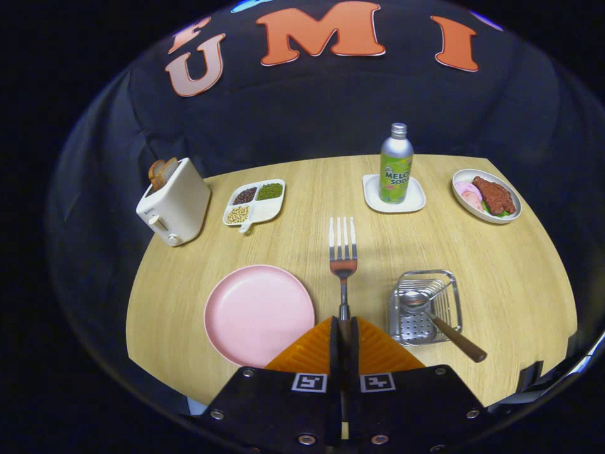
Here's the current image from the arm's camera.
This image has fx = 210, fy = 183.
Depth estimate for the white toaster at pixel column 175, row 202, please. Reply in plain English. It's about 0.413 m away.
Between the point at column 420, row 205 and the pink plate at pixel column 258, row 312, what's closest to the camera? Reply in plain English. Closer: the pink plate at pixel column 258, row 312
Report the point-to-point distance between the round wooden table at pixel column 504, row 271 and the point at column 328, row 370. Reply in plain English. roughly 0.398 m
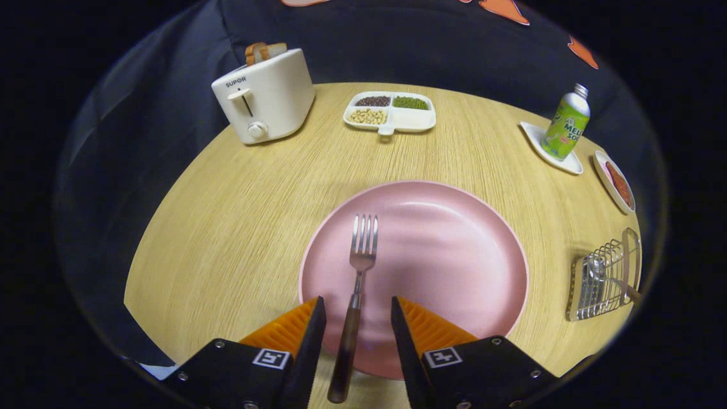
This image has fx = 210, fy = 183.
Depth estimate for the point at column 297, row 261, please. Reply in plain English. It's about 0.198 m away.
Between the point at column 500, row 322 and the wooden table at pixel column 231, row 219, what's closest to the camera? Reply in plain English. Closer: the point at column 500, row 322
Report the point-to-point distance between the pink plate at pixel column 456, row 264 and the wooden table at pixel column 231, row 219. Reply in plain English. roughly 0.273 m
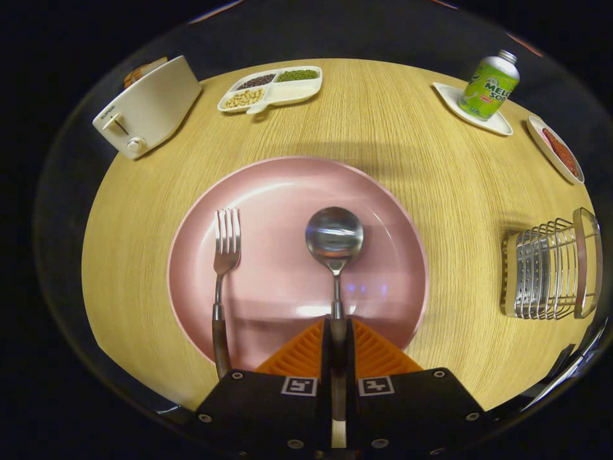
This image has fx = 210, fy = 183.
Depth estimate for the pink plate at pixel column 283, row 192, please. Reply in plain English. It's about 0.186 m away.
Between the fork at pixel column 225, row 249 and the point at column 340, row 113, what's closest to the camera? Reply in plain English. Closer: the fork at pixel column 225, row 249
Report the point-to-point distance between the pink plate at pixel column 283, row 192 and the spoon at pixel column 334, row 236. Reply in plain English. roughly 0.070 m
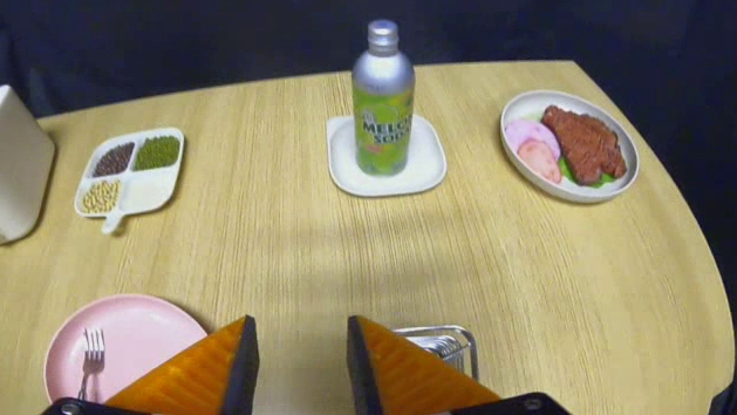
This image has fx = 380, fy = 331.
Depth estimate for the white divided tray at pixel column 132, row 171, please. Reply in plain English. It's about 0.444 m away.
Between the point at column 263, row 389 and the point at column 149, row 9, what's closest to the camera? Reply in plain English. Closer: the point at column 263, row 389
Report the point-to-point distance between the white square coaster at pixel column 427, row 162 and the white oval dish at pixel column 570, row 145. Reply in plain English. roughly 0.189 m
